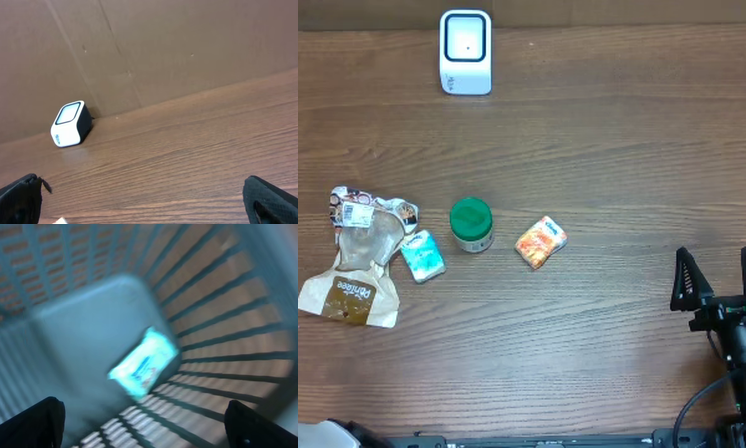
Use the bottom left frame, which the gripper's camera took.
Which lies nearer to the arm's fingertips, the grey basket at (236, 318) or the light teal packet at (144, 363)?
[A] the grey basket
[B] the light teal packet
[A]
